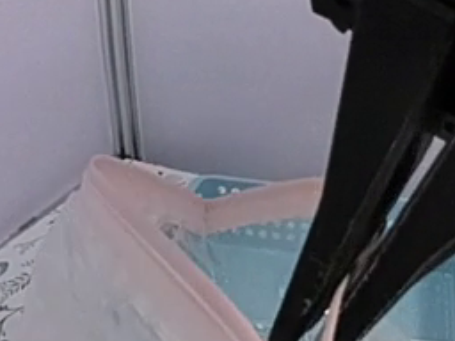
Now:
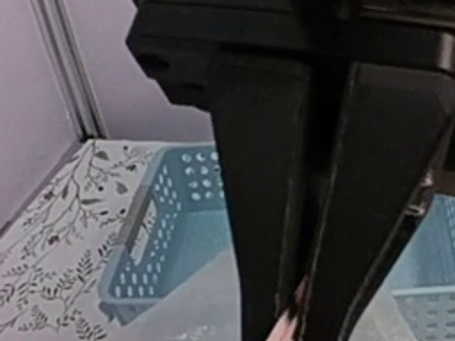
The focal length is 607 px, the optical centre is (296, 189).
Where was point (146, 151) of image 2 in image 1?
[181, 179]
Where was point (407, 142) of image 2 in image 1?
moved
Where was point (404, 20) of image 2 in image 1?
moved
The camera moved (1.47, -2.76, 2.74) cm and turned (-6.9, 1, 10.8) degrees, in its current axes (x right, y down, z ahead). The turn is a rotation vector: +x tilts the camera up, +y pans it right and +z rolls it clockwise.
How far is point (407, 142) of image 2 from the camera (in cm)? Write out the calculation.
Match in image 1: it moved, so can't triangulate
Depth by eye ~ 11.0 cm
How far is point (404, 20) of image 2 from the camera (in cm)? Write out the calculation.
Match in image 1: it moved, so can't triangulate
Depth by eye ~ 11.8 cm
